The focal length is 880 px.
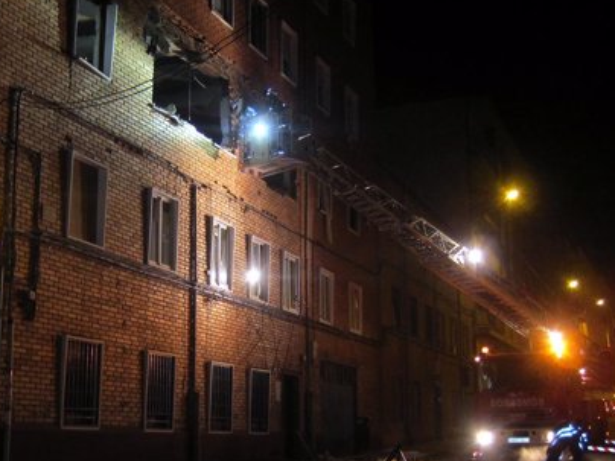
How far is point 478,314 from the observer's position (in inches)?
1705

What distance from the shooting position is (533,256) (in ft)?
197

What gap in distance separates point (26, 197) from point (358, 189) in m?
11.2

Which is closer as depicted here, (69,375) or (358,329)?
(69,375)

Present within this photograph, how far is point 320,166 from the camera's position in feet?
70.4

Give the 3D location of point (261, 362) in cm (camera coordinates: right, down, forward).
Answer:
(-110, 314, 2069)

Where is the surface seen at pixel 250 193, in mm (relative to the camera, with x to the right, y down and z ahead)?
(-1376, -874, 21125)

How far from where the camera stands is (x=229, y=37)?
826 inches

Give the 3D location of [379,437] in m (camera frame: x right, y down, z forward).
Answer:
(2.32, 6.65, 28.22)

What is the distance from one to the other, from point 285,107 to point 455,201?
67.8 ft

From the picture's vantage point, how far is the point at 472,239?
40316mm

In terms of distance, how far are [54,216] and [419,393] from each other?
21.6 metres

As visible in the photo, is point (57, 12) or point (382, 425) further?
point (382, 425)

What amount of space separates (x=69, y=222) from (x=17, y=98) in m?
2.19

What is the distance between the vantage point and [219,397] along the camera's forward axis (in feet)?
61.5

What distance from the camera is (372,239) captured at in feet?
97.5

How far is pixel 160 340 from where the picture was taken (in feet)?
54.4

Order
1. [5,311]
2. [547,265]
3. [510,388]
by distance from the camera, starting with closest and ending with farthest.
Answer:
[5,311] → [510,388] → [547,265]

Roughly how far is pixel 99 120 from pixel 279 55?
926 cm

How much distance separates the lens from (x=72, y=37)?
15.1m

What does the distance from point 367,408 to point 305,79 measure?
10313mm

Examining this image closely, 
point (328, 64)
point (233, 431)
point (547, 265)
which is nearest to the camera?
point (233, 431)

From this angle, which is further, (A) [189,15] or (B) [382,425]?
(B) [382,425]
